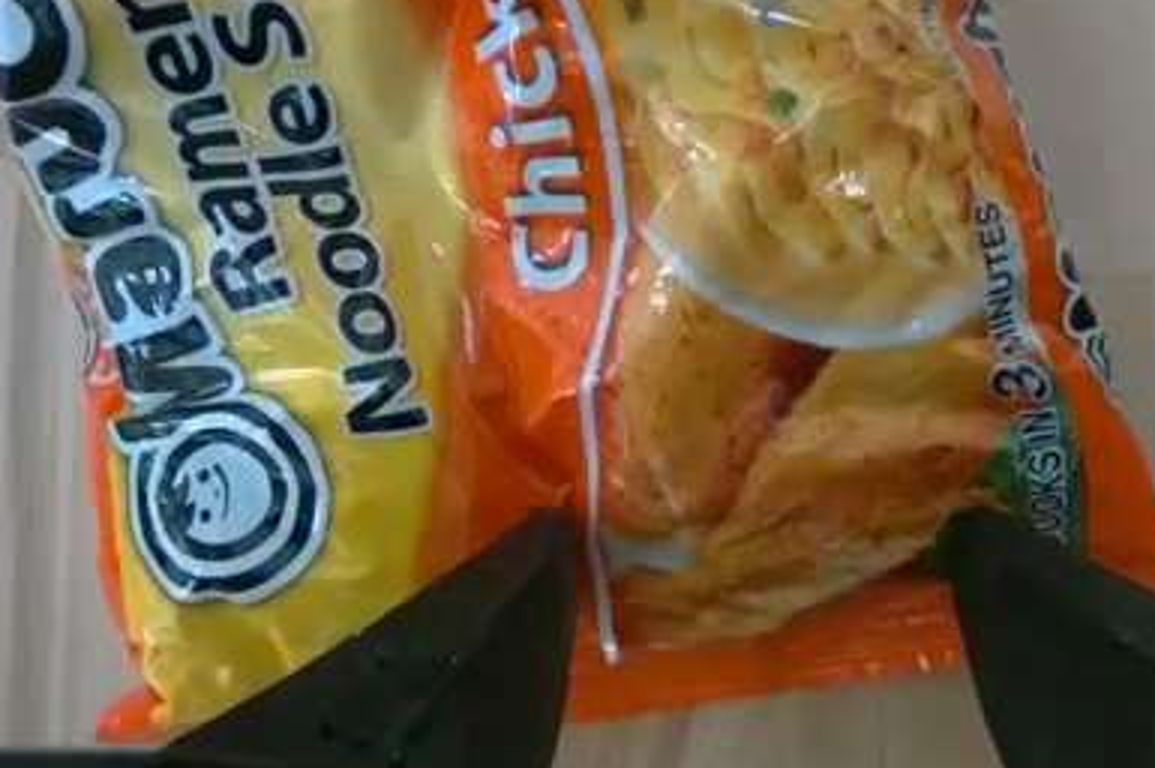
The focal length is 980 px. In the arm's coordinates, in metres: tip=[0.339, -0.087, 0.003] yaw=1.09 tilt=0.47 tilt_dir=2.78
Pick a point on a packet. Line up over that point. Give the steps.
Packet: pixel (535, 178)
Where the gripper would land: (770, 553)
Gap right in the picture ≈ -0.023 m
Gap up in the picture ≈ 0.038 m
Picture right, in the arm's axes = (cos(yaw), sin(yaw)) = (cos(1.09), sin(1.09)) = (0.462, 0.887)
Picture up, in the arm's axes = (-sin(yaw), cos(yaw)) = (-0.887, 0.462)
Move = gap right × picture right + gap up × picture up = -0.023 × (0.462, 0.887) + 0.038 × (-0.887, 0.462) = (-0.044, -0.003) m
New position = tip + move = (0.339, -0.087) + (-0.044, -0.003) = (0.295, -0.090) m
Distance to move = √((-0.044)² + (-0.003)²) = 0.044 m
Lined up to begin with (within 0.02 m)? 0.044 ≥ 0.02, so no
